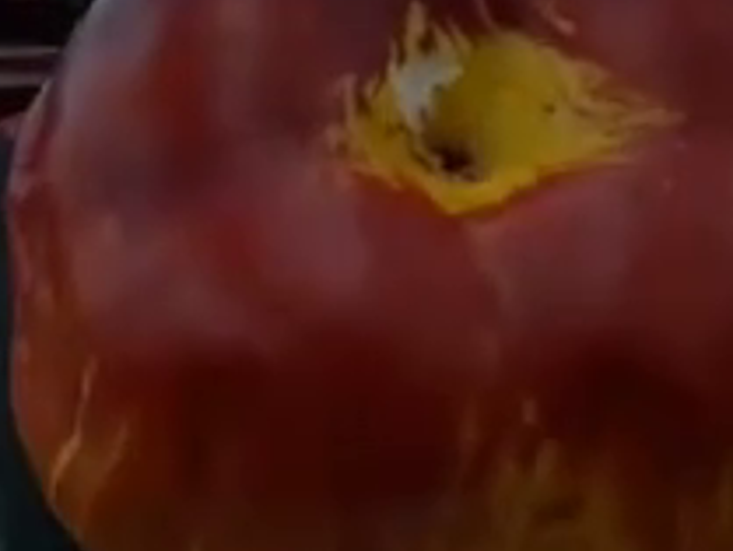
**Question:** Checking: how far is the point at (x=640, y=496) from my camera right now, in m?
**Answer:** 0.087

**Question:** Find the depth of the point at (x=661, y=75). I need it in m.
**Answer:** 0.093

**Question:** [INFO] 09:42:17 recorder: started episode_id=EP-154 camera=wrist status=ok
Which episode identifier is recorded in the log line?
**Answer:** EP-154

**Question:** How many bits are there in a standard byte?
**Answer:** Eight bits

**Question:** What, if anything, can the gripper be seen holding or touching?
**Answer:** Nothing visible; no gripper is in view.

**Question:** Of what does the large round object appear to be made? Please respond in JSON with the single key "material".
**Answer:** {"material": "fruit flesh and skin"}

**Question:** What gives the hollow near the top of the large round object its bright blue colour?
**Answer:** The hollow is yellow, not blue.

